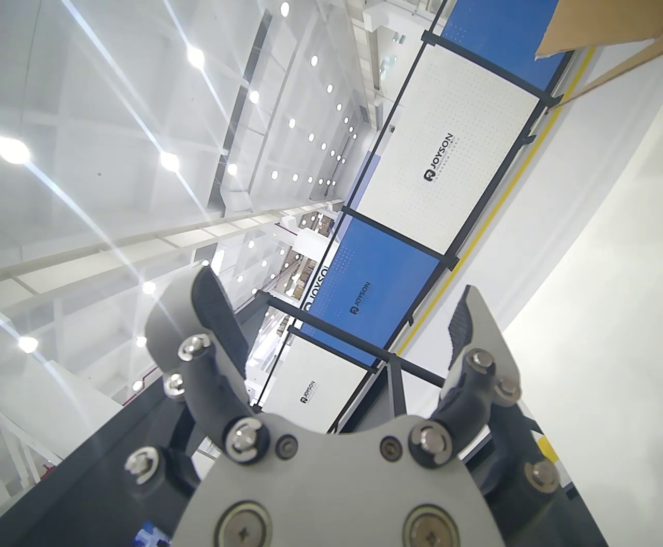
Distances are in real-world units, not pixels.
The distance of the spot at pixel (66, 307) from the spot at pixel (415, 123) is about 8.1 meters.
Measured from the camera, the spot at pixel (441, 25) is 1.9 meters away.
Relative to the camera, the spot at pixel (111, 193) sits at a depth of 5.8 meters.
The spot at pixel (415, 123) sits 2.0 meters from the camera.
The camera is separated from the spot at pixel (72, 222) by 5.3 meters.
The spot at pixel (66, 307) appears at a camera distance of 5.4 meters.
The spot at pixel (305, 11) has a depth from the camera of 7.5 meters.
